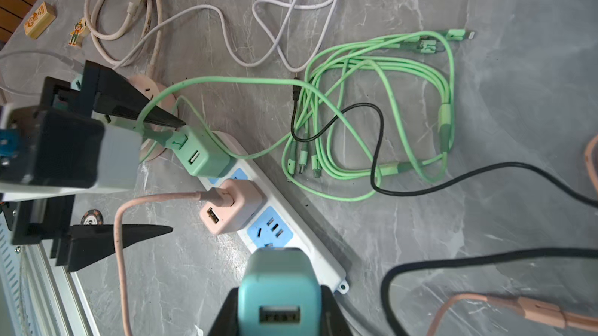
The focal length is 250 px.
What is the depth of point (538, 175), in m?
0.196
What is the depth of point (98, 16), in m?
0.412
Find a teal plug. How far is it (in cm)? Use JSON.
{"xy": [276, 312], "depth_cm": 7.8}
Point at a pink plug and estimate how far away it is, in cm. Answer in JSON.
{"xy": [229, 206], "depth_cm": 19.5}
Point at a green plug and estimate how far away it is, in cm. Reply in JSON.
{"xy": [202, 156], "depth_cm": 21.0}
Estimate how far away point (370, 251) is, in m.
0.226
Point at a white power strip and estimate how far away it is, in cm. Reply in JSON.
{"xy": [318, 253], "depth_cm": 21.6}
